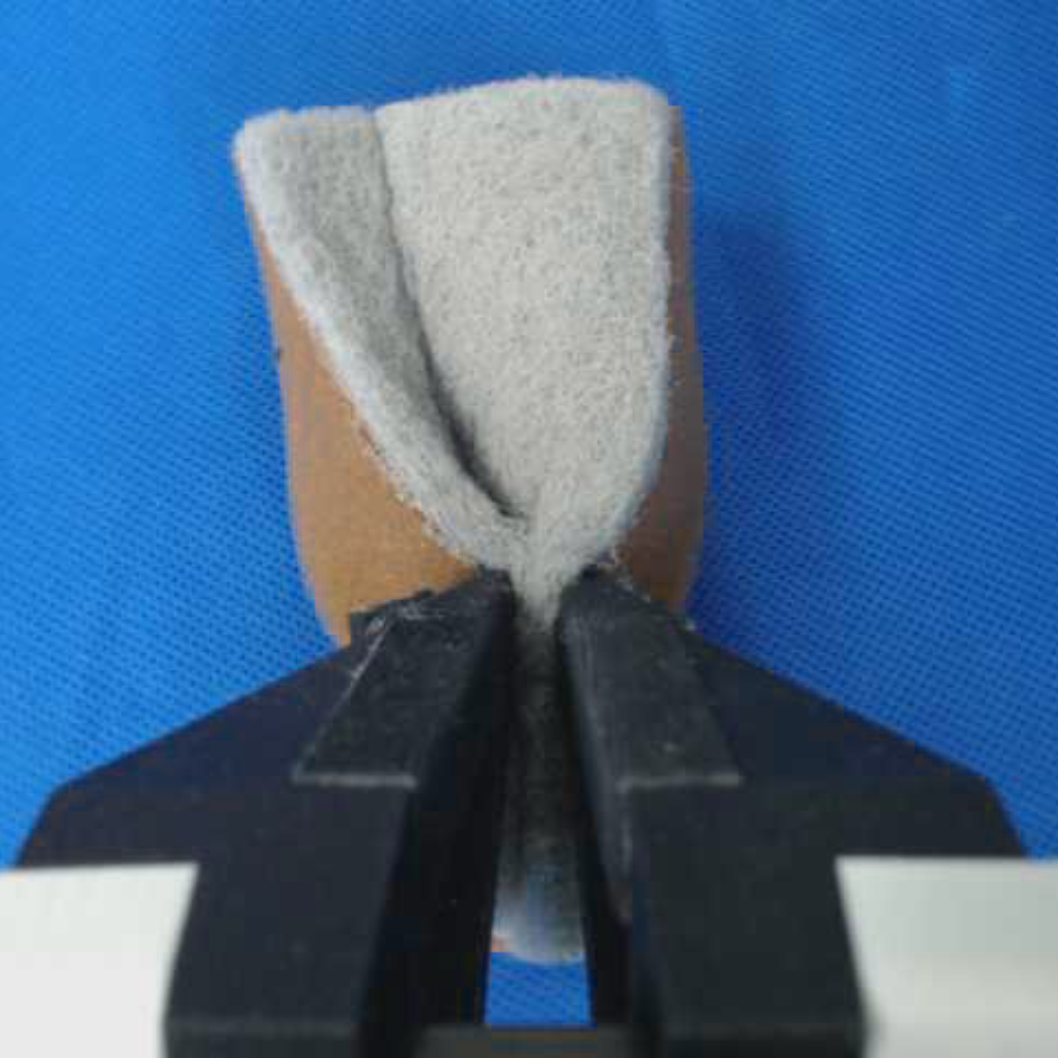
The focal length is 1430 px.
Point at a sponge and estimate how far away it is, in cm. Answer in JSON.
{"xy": [477, 247], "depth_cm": 16.2}
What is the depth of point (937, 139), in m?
0.212
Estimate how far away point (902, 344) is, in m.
0.204
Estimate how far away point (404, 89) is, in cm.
20.6
